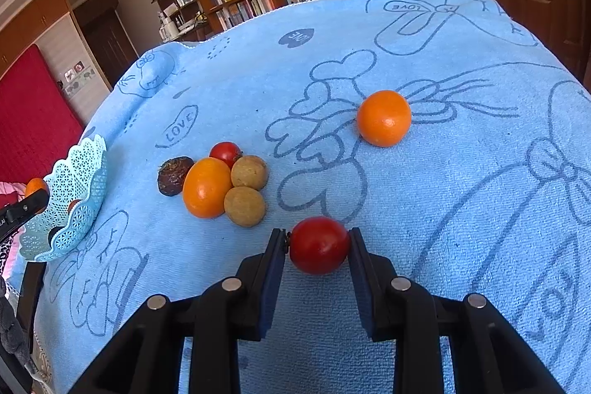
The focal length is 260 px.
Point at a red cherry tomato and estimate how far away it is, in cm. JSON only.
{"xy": [319, 248], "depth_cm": 10.6}
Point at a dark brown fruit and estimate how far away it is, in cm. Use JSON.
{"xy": [174, 171], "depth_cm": 20.2}
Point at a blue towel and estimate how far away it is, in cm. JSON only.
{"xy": [513, 193], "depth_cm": 11.8}
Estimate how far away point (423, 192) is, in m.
0.14
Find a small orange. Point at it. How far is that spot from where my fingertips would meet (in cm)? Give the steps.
Where the fingertips would meet: at (318, 241), depth ~ 12.9 cm
Small orange: at (384, 114), depth ~ 15.8 cm
Forward = object depth - fingertip depth = 15.8 - 12.9 = 2.9 cm
Right of the fingertips ~ 4.3 cm
Down from the fingertips ~ -7.2 cm
Distance = sqrt(forward**2 + right**2 + down**2) = sqrt(2.9**2 + 4.3**2 + (-7.2)**2) = 8.9 cm
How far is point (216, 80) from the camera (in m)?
0.35
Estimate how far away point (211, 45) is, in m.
0.50
